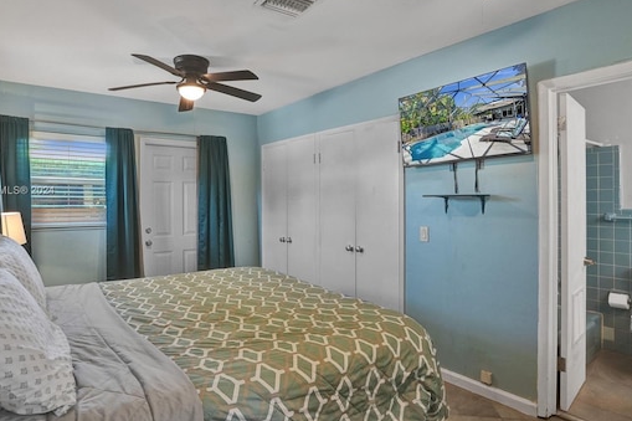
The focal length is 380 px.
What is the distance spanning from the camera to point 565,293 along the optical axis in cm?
254

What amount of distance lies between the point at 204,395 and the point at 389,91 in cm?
278

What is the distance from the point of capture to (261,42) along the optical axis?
2.69 metres

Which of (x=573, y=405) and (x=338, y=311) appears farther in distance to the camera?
(x=573, y=405)

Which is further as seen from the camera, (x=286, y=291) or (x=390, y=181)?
(x=390, y=181)

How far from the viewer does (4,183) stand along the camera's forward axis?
10.7ft

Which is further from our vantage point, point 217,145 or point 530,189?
point 217,145

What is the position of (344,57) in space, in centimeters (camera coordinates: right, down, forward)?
(22, -123, 303)

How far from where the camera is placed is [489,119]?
2.60m

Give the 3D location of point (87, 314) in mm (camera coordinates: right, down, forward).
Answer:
(-1225, 556, 2002)

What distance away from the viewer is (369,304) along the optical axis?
90.8 inches

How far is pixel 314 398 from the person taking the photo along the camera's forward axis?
151cm

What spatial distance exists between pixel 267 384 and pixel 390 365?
1.99 feet

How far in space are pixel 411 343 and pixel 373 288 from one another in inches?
62.7

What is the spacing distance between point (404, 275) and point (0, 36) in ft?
11.3

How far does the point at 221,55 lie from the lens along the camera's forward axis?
288cm

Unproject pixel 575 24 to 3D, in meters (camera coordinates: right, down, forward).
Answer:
(1.51, -1.09, 2.27)

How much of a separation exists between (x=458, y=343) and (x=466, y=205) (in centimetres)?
101

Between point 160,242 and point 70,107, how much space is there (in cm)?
170

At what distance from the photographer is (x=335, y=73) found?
3.42m

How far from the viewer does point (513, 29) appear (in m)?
2.51

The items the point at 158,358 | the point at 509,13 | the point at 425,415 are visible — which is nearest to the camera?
the point at 158,358

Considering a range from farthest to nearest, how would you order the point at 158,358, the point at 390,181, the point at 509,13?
the point at 390,181, the point at 509,13, the point at 158,358
